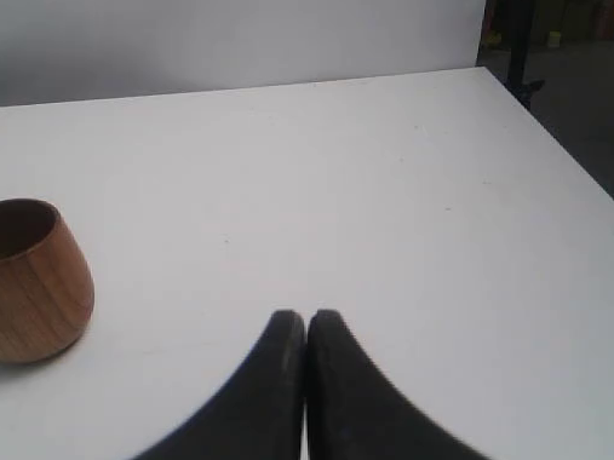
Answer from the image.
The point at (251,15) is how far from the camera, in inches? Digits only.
26.9
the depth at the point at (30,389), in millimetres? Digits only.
334
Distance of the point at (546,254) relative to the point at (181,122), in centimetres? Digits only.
37.5
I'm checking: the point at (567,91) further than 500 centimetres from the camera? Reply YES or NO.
NO.
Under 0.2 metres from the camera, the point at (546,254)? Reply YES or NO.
NO.
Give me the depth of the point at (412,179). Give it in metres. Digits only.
0.514
